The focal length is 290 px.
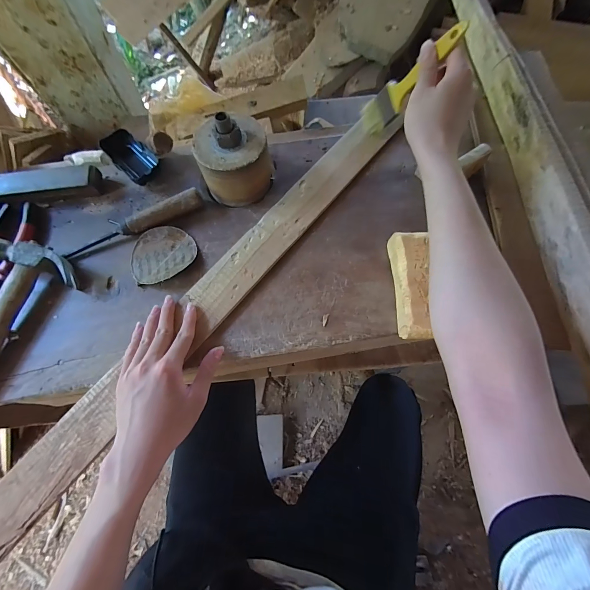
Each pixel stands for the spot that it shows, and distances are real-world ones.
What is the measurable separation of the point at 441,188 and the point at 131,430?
412 millimetres

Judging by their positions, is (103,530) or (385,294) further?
(385,294)

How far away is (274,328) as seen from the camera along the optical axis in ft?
1.24

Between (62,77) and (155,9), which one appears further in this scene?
(155,9)

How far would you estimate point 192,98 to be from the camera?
0.58 m

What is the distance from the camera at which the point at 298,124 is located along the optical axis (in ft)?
1.97

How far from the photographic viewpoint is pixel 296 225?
0.42 m

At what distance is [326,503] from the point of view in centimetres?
51.6

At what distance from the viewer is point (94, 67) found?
1.830 feet

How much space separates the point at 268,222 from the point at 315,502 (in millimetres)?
487

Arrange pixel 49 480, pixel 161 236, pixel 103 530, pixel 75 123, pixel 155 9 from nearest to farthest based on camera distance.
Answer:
pixel 103 530, pixel 49 480, pixel 161 236, pixel 75 123, pixel 155 9

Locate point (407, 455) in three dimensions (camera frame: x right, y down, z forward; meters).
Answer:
(0.217, 0.310, 0.569)

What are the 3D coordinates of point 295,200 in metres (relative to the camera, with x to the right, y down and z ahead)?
(0.001, -0.140, 0.434)

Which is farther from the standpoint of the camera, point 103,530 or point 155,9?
point 155,9

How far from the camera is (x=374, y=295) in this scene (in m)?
0.39

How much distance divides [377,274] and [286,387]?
2.589ft

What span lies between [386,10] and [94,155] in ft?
4.87

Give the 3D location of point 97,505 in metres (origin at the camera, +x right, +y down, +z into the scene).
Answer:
(-0.189, 0.201, 0.281)

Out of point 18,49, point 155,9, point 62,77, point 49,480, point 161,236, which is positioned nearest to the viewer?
point 49,480

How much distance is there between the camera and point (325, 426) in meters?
1.03

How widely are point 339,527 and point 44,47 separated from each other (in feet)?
3.19

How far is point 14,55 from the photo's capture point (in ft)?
1.72

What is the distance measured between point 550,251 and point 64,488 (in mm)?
627
